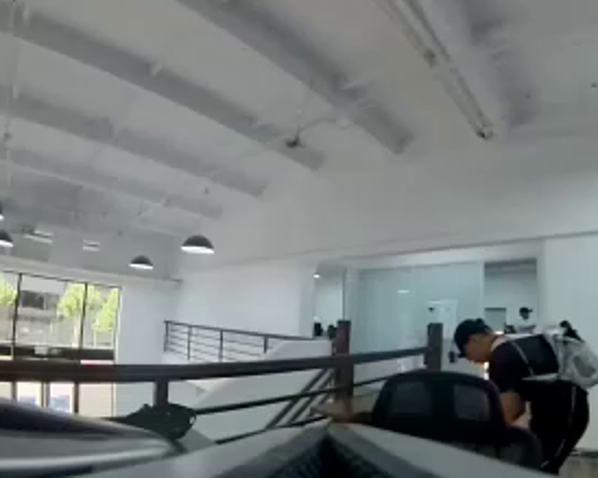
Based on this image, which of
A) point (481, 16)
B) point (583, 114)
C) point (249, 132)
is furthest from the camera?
point (249, 132)

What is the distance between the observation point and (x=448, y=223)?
3.614m

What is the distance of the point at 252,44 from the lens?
2.607 metres

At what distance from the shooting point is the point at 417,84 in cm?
308.0

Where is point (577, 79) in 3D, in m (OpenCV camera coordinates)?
(2.591, -1.567, 2.349)

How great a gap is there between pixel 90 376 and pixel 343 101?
130.35 inches

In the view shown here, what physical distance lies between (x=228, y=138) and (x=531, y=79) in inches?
145.55

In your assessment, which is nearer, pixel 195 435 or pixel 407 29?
pixel 195 435

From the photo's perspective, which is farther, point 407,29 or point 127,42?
point 127,42

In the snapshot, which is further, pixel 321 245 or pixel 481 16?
pixel 321 245

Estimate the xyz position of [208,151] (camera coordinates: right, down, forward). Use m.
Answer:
(-1.364, -1.311, 4.851)

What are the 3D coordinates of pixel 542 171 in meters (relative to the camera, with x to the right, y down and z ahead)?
(2.558, -0.754, 2.939)

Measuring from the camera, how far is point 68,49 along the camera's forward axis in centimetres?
264.1

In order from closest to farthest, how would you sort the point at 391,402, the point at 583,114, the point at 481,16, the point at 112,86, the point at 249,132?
the point at 391,402, the point at 481,16, the point at 583,114, the point at 112,86, the point at 249,132

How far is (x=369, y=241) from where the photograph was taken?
433.7 cm

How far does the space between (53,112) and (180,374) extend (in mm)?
4235

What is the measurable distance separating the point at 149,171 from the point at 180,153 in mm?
797

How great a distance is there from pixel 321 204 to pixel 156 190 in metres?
2.961

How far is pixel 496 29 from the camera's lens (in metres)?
2.191

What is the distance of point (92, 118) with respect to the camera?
406.9 cm

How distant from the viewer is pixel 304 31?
8.632 feet

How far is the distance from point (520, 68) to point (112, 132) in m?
4.929

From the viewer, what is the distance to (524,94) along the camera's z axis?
9.143ft
